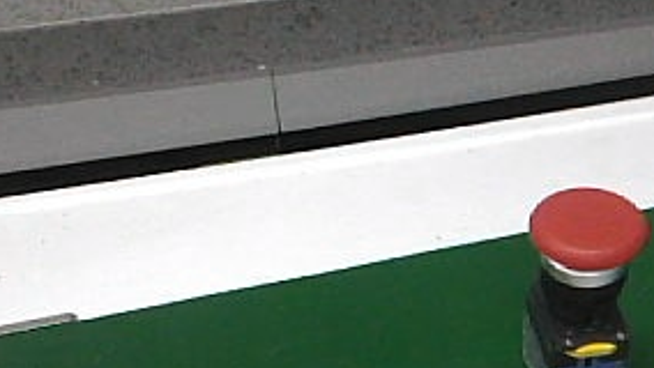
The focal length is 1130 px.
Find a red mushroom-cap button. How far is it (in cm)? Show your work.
Location: (586, 228)
Opposite edges: (530, 230), (648, 230)
Apparent size = 648 − 530 = 118 px
Real size ≈ 3.6 cm
Distance = focal length × real size ÷ apparent size = 1130 × 3.6 ÷ 118 = 34.5 cm
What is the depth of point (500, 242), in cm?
46.7
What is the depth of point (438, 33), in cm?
59.8
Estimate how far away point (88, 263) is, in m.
0.565
